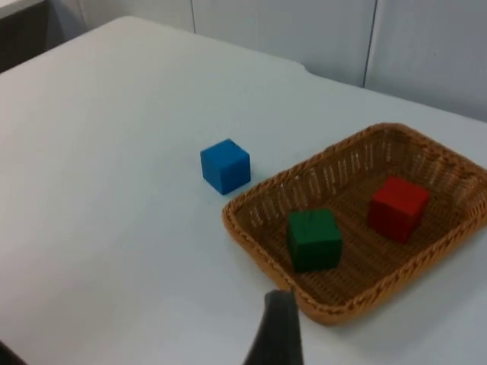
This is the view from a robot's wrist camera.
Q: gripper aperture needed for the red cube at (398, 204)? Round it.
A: 0.06 m.
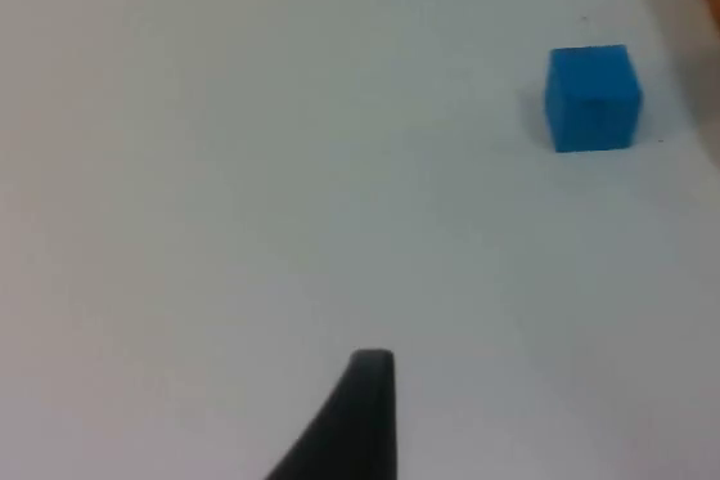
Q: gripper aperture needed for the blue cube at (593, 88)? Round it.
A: 0.07 m.
